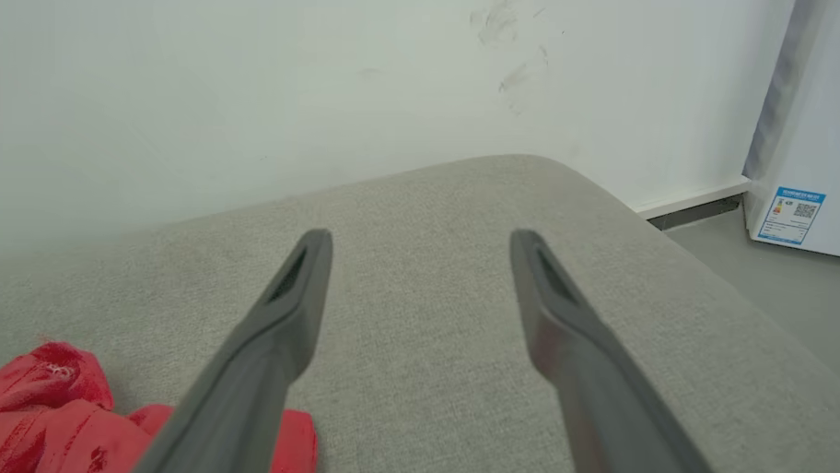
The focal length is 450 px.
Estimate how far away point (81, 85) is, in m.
0.505
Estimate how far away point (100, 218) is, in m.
0.584
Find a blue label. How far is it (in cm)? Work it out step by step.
Position in the image: (798, 204)
Endpoints: (781, 242), (802, 190)
Apparent size = sqrt((802 - 781)^2 + (242 - 190)^2) = 56 px
Physical size: about 9.7 cm
Distance = focal length * physical size / apparent size = 450 * 9.7 / 56 = 77.9 cm
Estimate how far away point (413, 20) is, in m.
0.570
